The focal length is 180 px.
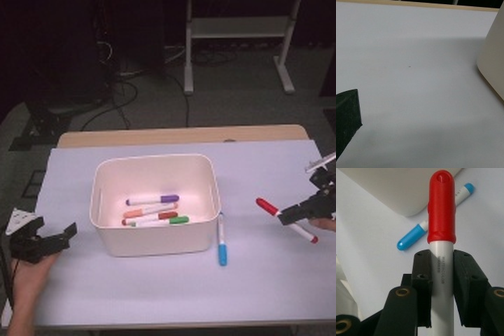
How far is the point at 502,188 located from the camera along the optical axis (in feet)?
0.74

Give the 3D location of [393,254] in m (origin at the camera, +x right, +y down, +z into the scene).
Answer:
(-0.041, 0.003, 0.277)

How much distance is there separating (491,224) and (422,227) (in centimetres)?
9.1

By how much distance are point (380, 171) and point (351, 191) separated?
221mm

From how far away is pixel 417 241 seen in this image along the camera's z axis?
26.2cm

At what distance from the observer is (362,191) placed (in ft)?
1.16

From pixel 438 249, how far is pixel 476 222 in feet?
0.50

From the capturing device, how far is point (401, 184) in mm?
208

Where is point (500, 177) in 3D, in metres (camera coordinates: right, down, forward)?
(0.107, -0.098, 0.230)

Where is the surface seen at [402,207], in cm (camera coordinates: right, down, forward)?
(-2.4, -6.3, 24.7)

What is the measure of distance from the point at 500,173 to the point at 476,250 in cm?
11.0

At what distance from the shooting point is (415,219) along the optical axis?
276mm

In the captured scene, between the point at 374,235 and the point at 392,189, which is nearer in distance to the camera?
the point at 392,189

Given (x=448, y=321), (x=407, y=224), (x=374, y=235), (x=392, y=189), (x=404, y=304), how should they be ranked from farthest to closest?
1. (x=374, y=235)
2. (x=407, y=224)
3. (x=392, y=189)
4. (x=448, y=321)
5. (x=404, y=304)

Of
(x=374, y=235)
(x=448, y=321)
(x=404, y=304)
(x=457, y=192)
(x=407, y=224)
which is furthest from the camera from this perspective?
(x=374, y=235)

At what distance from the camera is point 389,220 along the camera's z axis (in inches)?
11.82

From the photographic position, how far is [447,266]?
9.4 centimetres

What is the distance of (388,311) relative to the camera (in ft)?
0.20

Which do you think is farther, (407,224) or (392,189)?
(407,224)

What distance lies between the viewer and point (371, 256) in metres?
0.30

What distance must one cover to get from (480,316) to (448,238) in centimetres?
4.3

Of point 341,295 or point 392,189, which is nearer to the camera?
point 392,189

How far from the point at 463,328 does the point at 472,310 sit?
0.14 m
